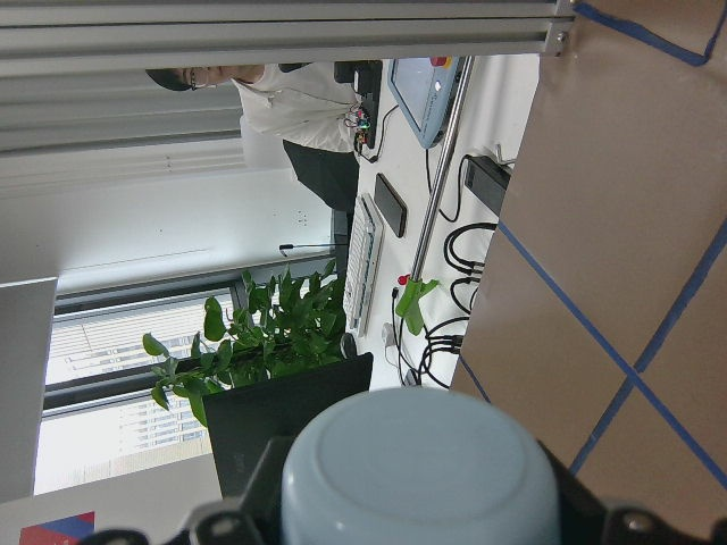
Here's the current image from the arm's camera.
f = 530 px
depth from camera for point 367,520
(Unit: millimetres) Depth: 104 mm.
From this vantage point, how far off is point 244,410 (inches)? Point 244,410 sits about 37.3 in away.
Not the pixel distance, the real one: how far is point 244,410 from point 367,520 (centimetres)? Looks like 89.4 cm.
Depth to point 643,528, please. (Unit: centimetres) Depth: 10.3 cm.
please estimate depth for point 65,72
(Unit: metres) 0.352 m from the camera.
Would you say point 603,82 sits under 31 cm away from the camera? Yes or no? No.
